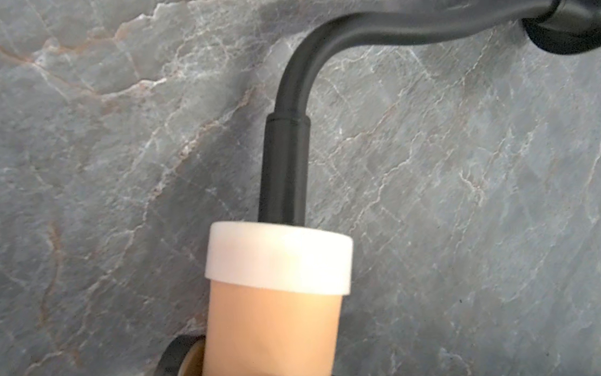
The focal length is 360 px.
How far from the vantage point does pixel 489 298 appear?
8.30 inches

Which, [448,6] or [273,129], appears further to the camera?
[448,6]

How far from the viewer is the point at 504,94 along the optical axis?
0.23 meters

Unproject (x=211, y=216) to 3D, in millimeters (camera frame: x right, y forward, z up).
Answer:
(-34, 137, -11)

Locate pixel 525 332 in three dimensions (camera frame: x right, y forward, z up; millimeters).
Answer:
(129, 224, -80)

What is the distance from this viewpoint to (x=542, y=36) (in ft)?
0.77

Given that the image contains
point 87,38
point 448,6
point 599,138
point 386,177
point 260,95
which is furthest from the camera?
point 599,138

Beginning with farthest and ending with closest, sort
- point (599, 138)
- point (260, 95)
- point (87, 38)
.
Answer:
point (599, 138) → point (260, 95) → point (87, 38)

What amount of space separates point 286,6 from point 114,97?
0.08 meters

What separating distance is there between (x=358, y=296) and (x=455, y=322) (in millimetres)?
64

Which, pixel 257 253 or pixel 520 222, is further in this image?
pixel 520 222

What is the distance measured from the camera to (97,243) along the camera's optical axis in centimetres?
11.5

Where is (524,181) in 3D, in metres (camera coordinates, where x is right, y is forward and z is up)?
(0.129, 0.234, 0.002)

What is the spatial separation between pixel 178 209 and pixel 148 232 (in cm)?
1.4

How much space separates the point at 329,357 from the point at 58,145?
0.352ft

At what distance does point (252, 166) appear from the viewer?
0.484ft

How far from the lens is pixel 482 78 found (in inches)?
8.78

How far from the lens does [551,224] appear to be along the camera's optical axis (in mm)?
244

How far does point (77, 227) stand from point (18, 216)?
17 millimetres

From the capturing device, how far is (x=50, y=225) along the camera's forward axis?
109mm

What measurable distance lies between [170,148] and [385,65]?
111mm

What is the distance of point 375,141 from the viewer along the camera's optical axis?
181mm

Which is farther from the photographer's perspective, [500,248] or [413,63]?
[500,248]
